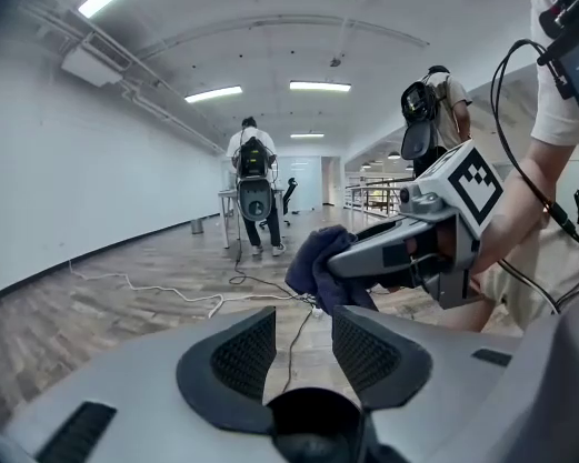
**Compare the depth of the spot at pixel (x=149, y=180) and the spot at pixel (x=210, y=181). Which is farther? Answer in a sentence.**
The farther one is the spot at pixel (x=210, y=181).

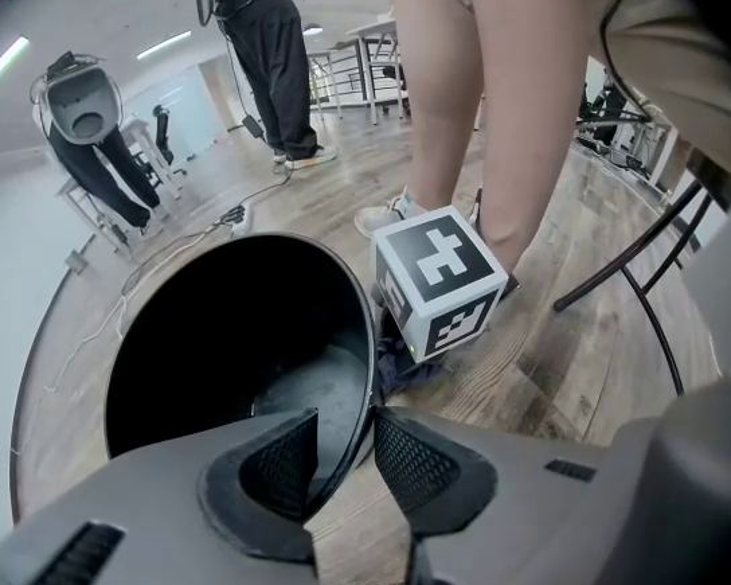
**Compare the depth of the spot at pixel (x=429, y=295) and the spot at pixel (x=358, y=125). Which is farther? Answer in a sentence.**
The farther one is the spot at pixel (x=358, y=125).

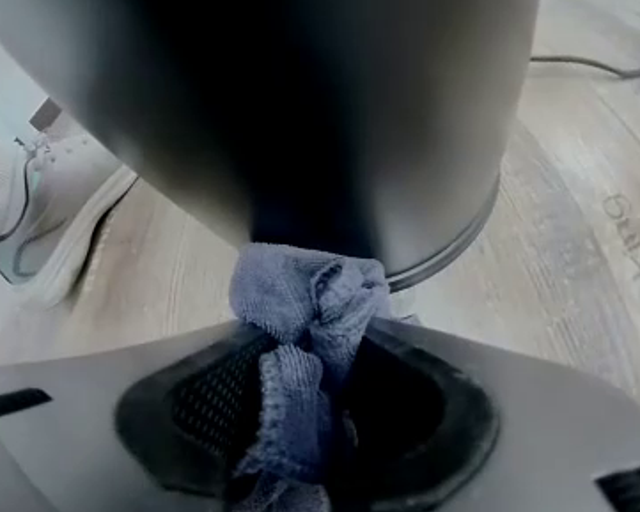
**Compare the depth of the spot at pixel (x=114, y=264) and the spot at pixel (x=511, y=147). Which is farther? Answer in a sentence.**
The farther one is the spot at pixel (x=114, y=264).

